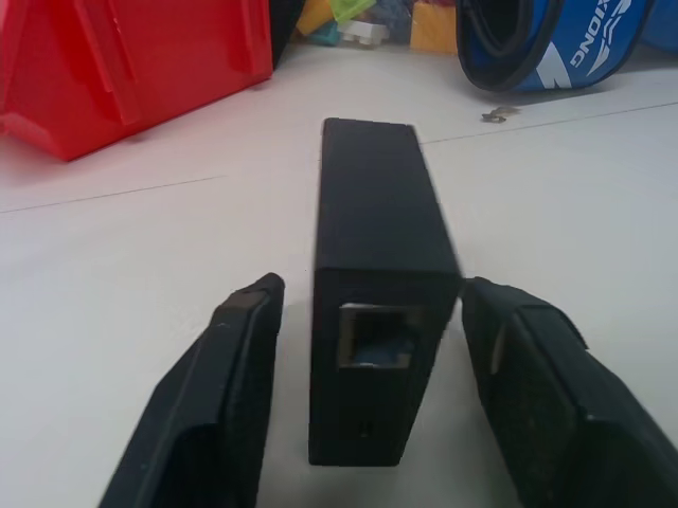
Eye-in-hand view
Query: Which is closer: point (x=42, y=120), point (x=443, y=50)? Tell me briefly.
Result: Point (x=42, y=120).
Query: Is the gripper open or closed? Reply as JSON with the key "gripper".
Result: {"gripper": "open"}
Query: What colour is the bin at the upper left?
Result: Bright red
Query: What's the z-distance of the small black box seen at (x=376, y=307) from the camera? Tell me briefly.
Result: I'd estimate 0.064 m.
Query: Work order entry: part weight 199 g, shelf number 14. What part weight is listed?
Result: The listed part weight is 199 g.
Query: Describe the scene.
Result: A black rectangular block with a square opening in its near end is between two dark gripper fingers, above a white surface. Behind it are a red plastic bin on the left, some colourful items at the top, and a blue and black item with white lettering on the right.
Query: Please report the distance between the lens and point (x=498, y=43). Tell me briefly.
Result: Around 0.233 m.
